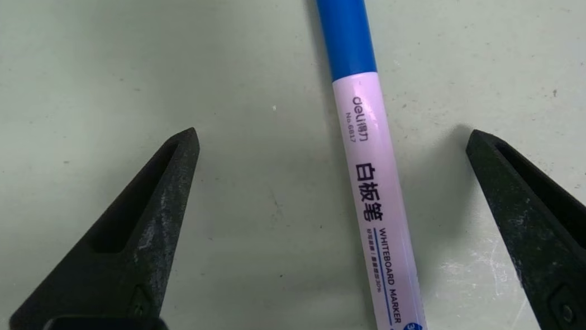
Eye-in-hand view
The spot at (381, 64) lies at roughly 12.5 cm from the camera.
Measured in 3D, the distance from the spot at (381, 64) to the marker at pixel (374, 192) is 4.6 cm.
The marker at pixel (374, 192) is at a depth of 11.3 cm.
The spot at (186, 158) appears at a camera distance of 11.2 cm.
